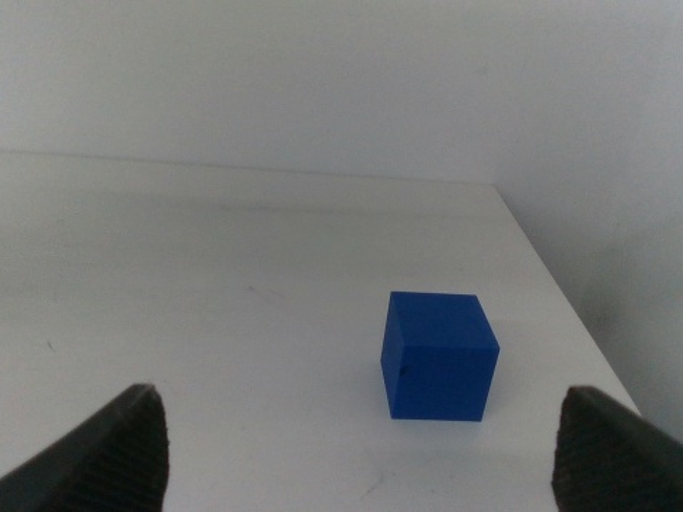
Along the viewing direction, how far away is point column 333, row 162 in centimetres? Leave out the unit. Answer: 63.5
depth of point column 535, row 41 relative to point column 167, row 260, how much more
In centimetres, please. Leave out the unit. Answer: 12.6
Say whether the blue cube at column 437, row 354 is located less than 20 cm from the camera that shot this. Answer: no
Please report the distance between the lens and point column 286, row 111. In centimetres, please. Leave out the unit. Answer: 60.8
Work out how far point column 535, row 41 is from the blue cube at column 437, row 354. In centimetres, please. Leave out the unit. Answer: 38.5
